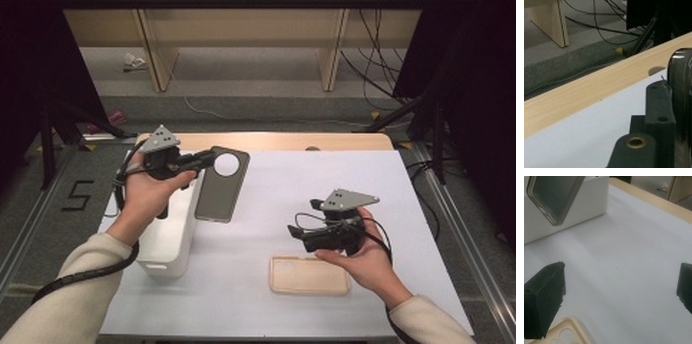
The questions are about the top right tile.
[INFO] far object pixel [553, 27] vs pixel [572, 103]: Pixel [553, 27].
[INFO] viewer distance to pixel [562, 60]: 6 ft.
[INFO] pixel [528, 66] distance from viewpoint: 6 ft.
[INFO] estimated depth of pixel [659, 9]: 5 ft.
[INFO] deeper object, pixel [673, 79] vs pixel [528, 132]: Pixel [528, 132].
